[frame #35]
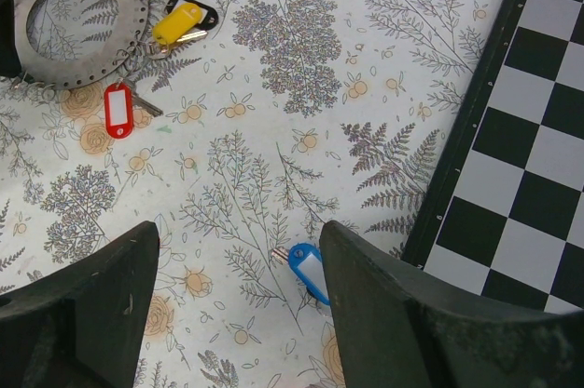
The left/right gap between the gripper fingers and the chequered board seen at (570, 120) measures 224mm to the right.
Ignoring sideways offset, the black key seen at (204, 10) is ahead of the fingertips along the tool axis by 247mm.
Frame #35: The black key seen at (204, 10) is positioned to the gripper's left.
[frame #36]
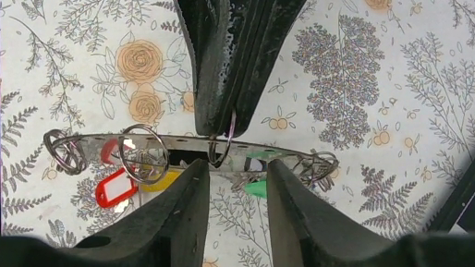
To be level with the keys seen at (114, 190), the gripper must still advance 74mm.
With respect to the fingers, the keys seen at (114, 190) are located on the left.
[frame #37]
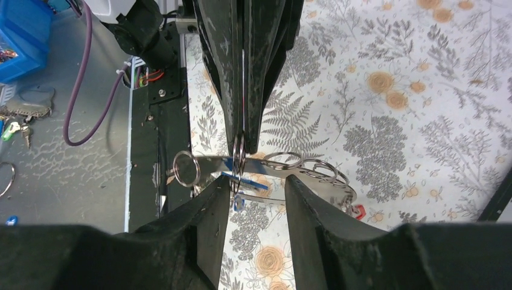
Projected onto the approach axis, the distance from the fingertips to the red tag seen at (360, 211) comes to 84mm.
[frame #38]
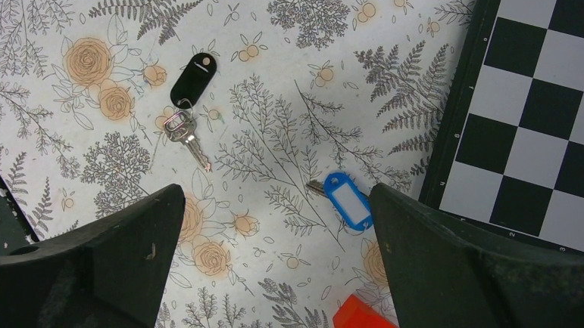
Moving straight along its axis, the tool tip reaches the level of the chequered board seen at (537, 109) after 86mm.
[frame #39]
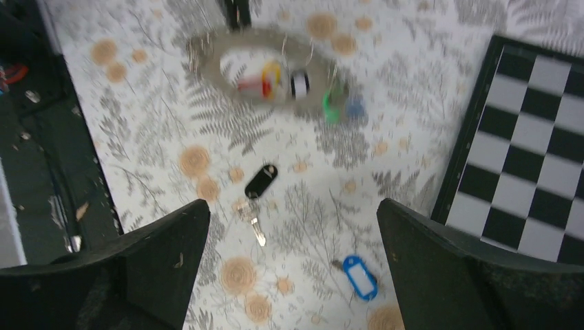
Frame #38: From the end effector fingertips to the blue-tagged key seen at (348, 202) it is 114mm.
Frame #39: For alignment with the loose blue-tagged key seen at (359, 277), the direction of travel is right.
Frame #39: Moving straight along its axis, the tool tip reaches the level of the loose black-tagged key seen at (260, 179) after 134mm.
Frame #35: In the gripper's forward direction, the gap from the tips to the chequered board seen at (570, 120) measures 123mm.
